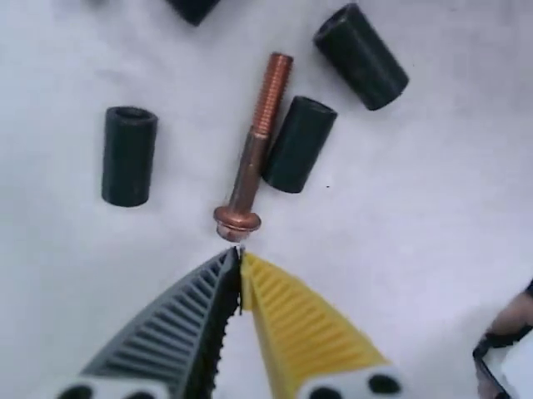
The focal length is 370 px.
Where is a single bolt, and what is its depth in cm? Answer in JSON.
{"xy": [254, 157], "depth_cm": 15.4}
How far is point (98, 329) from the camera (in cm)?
20.6
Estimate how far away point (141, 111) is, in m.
0.147
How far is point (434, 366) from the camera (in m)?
0.226
